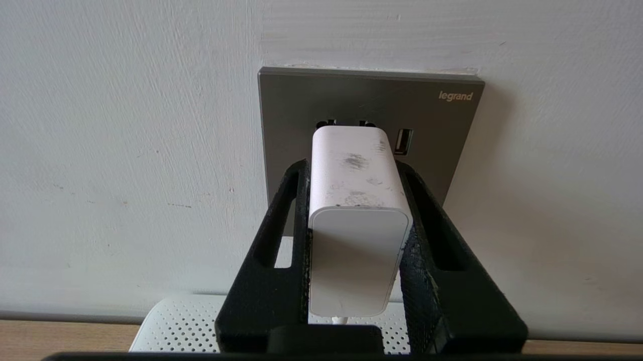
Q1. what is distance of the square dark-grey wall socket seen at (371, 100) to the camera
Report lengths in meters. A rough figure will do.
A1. The camera is 0.12 meters from the square dark-grey wall socket seen at (371, 100).

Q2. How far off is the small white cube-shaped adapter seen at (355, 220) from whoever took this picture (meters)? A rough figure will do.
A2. 0.09 meters.

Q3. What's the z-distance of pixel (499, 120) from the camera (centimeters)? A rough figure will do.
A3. About 13 centimeters.

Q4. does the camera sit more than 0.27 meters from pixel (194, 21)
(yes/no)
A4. no

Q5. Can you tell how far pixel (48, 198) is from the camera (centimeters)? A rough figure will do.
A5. Approximately 17 centimeters.

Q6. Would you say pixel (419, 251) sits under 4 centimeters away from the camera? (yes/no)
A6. no

